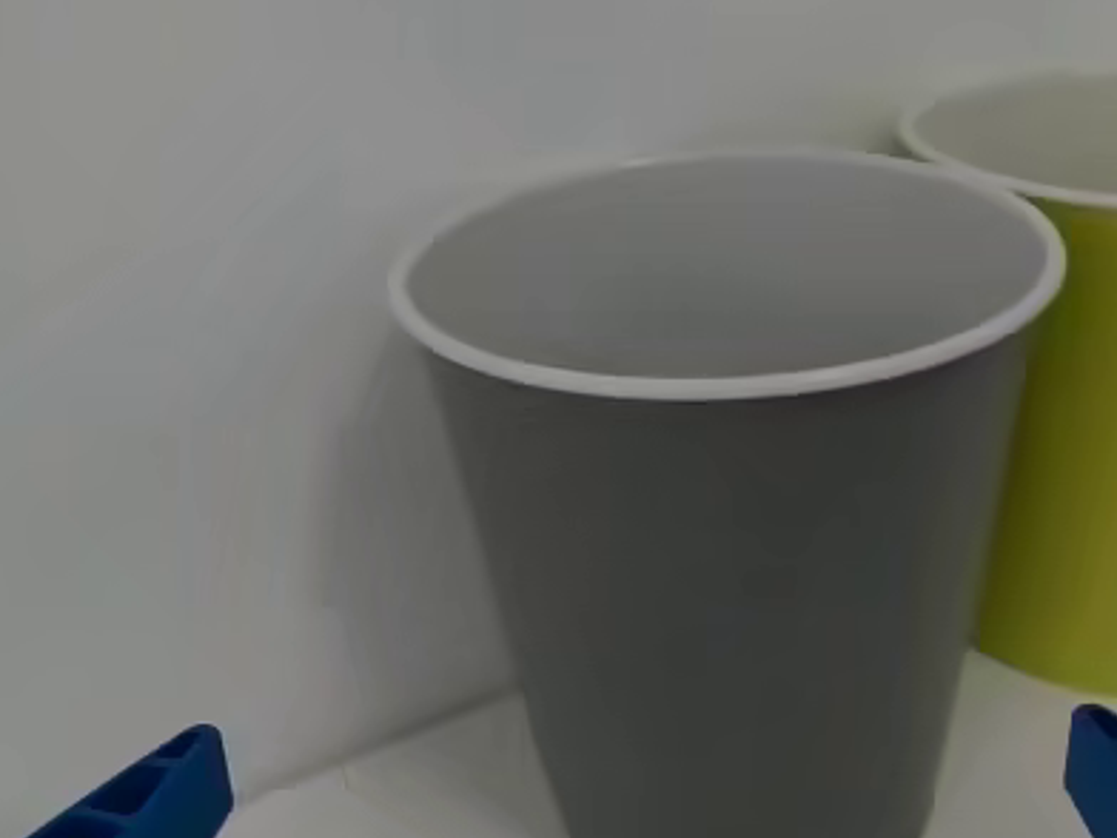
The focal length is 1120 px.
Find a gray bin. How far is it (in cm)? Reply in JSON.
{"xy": [733, 497], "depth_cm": 29.0}
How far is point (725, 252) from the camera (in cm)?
44.8
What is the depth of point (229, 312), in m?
0.388
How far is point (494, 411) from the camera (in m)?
0.296
